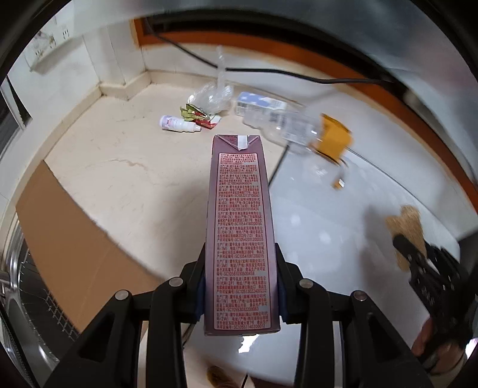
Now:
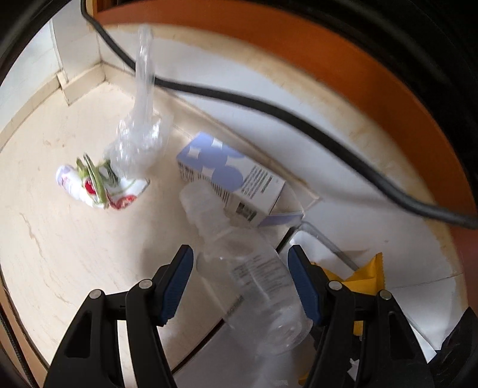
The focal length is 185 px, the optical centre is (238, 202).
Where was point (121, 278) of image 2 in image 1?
hidden
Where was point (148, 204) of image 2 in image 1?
[224, 125]
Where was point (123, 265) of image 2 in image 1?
hidden
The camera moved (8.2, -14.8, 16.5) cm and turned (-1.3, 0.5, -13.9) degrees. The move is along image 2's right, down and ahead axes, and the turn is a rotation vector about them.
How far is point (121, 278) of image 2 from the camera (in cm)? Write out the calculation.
Match in image 1: hidden, so can't triangulate
Depth ≈ 11.0 cm
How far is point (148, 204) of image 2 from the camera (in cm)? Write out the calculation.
Match in image 1: (224, 125)
Lens distortion: too large to triangulate
Depth ≈ 13.7 cm
